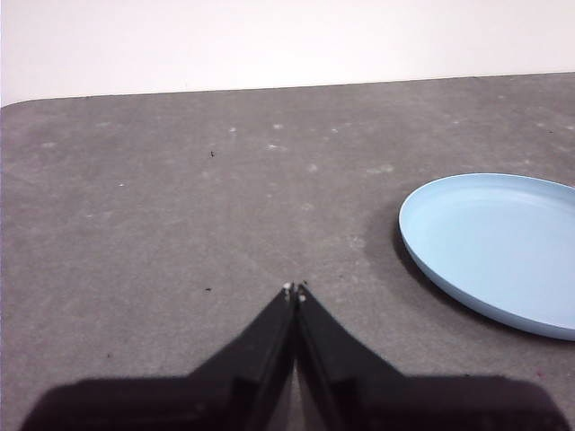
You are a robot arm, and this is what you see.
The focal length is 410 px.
distance from camera to the spot at pixel x=273, y=374 in mm?

Around 86 mm

How far is the spot at pixel x=171, y=267 from me, looking through this camera in mm?

Around 327 mm

Which is farther from the spot the photo was taken from, the spot at pixel x=154, y=104 or the spot at pixel x=101, y=171?

The spot at pixel x=154, y=104

